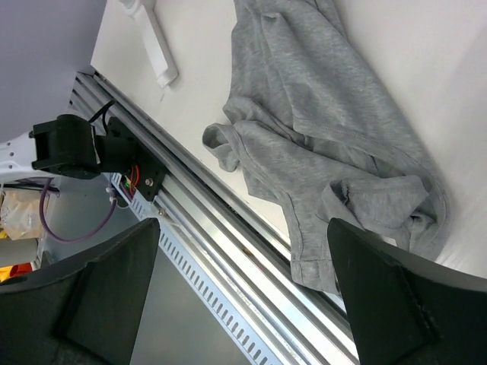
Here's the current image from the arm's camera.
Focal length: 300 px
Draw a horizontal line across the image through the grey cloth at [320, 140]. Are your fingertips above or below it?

The fingertips appear below the grey cloth at [320, 140] in the image.

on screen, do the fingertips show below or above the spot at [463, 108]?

The fingertips appear below the spot at [463, 108] in the image.

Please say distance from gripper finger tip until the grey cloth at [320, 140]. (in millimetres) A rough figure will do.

From the end effector fingertips to the grey cloth at [320, 140] it is 190 mm.

